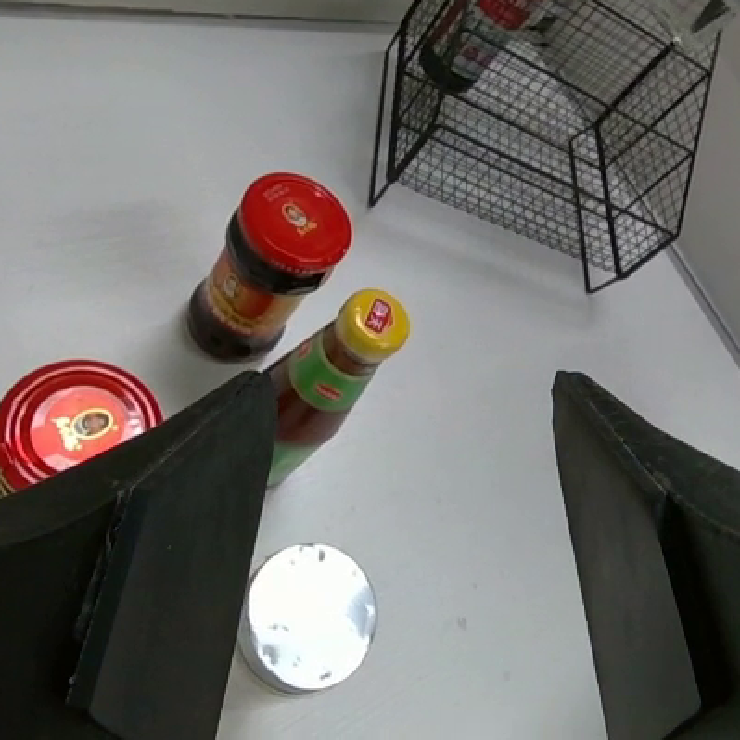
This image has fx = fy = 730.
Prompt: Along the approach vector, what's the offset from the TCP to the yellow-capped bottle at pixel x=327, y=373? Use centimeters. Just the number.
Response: 11.5

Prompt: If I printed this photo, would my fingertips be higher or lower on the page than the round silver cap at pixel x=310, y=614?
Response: higher

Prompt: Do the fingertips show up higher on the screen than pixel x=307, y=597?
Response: yes

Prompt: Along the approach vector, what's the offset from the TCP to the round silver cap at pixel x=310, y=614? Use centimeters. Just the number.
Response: 0.5

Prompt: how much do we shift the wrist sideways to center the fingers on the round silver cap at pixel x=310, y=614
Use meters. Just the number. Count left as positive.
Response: 0.047

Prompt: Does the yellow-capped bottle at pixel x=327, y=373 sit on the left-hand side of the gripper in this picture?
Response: yes

